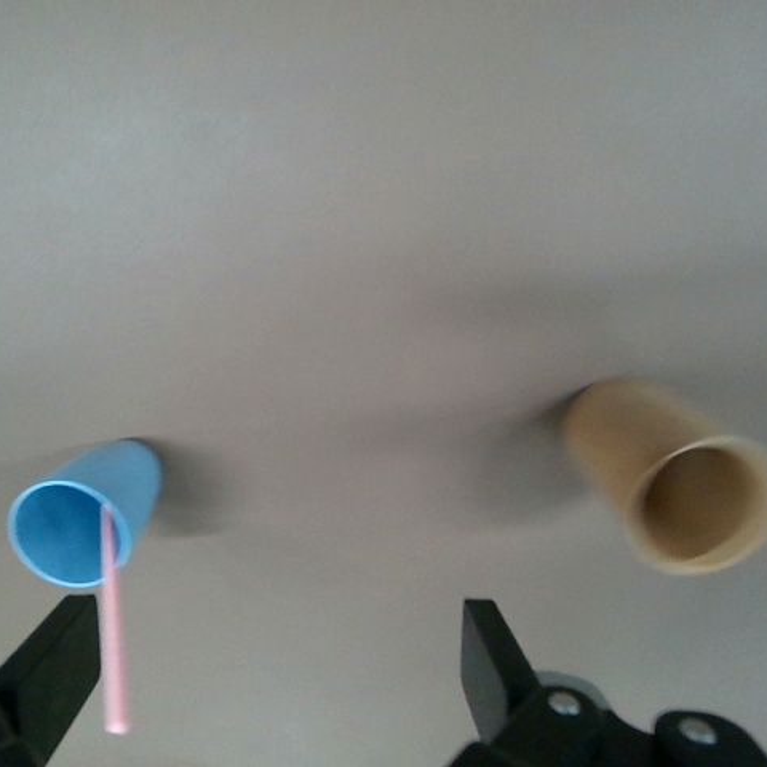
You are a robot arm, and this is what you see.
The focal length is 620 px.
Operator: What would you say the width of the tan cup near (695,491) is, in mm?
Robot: approx. 72mm
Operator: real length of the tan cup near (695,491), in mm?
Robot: approx. 137mm
